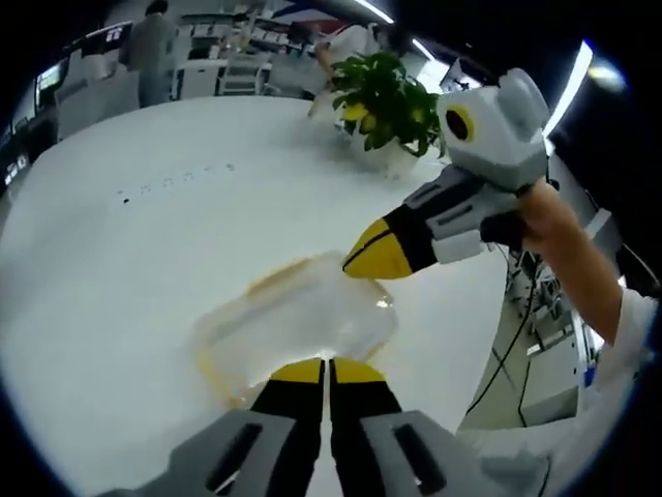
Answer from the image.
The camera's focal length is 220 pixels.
What is the depth value of the spot at (x=462, y=249)? Roughly is fine.

roughly 11 cm

How far from the camera would you say the spot at (x=156, y=280) is? Roughly is fine.

roughly 20 cm

I want to know how far the spot at (x=409, y=333) is from the camera. Roughly is fine.

roughly 28 cm

The spot at (x=205, y=380) is how far from the camera? Roughly is fine.

roughly 16 cm

The spot at (x=291, y=134): more than 100 cm from the lens or not? (Y/N)

N

Who's closer to the camera, the spot at (x=344, y=310) or the spot at (x=178, y=392)?

the spot at (x=178, y=392)

What's the 3D distance the spot at (x=205, y=380) to the spot at (x=409, y=333)? Roughly is fine.

roughly 26 cm

